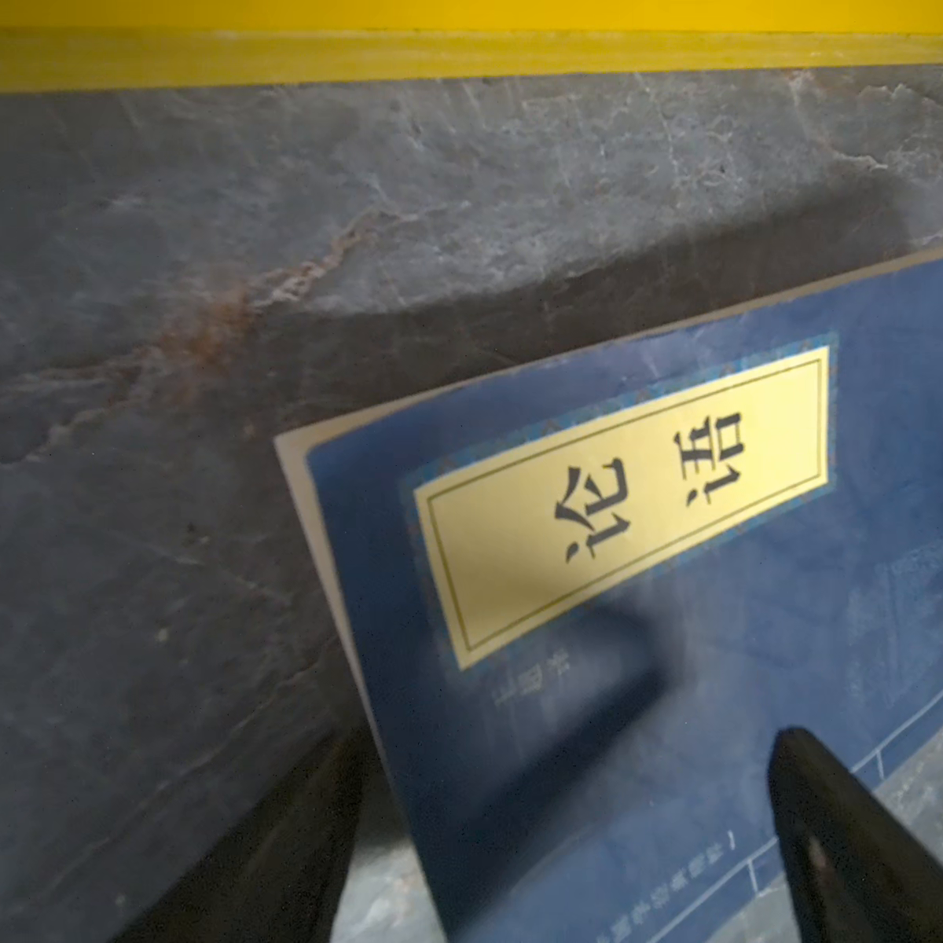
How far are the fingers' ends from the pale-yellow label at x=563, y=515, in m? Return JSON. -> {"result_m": 0.043}
